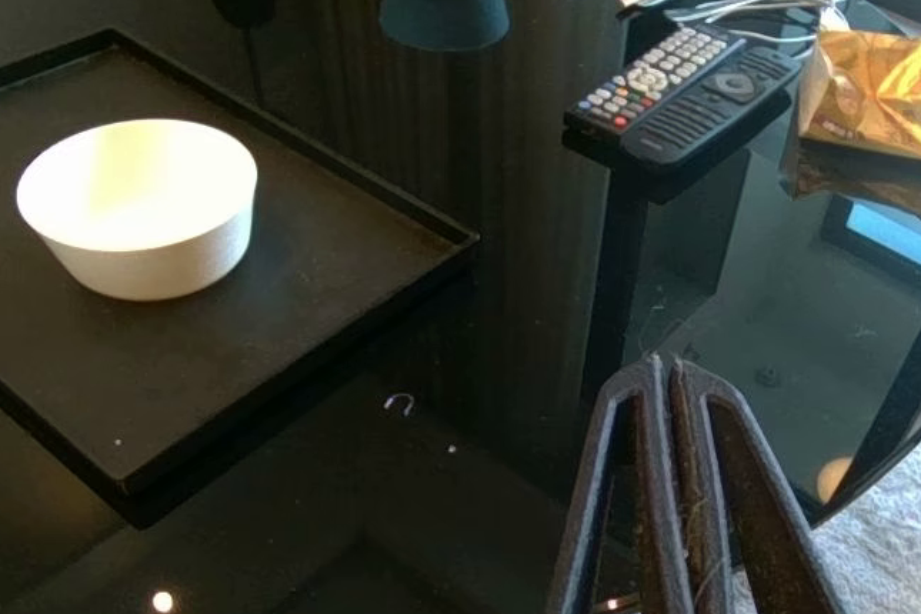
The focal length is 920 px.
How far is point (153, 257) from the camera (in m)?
0.48
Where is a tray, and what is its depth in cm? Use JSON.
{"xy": [34, 361], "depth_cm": 47.6}
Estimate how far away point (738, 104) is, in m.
0.69
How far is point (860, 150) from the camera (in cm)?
69.2
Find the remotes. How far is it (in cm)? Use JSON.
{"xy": [687, 89], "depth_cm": 69.4}
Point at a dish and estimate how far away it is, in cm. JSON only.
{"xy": [139, 204], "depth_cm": 55.4}
